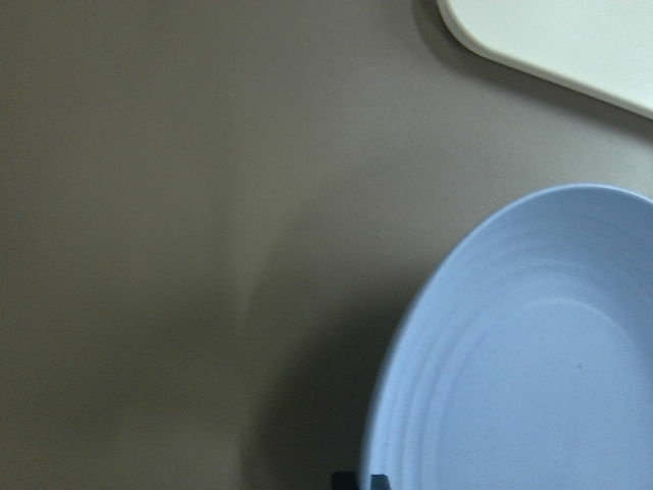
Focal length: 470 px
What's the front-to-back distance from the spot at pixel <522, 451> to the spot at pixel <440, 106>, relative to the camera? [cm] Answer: 4.2 cm
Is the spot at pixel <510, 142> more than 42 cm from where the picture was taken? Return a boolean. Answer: false
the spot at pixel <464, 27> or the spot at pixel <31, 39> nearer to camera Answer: the spot at pixel <31, 39>
